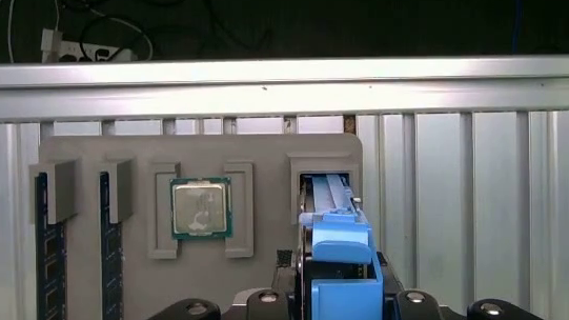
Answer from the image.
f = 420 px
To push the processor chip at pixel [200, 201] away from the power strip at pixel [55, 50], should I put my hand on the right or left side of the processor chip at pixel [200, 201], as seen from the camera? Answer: left
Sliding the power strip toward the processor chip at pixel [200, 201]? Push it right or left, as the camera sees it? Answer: right
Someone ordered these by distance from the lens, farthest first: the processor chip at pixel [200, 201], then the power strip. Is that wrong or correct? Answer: wrong
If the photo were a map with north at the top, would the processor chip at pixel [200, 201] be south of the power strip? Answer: yes
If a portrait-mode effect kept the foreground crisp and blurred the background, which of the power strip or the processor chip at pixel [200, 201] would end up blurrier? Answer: the power strip
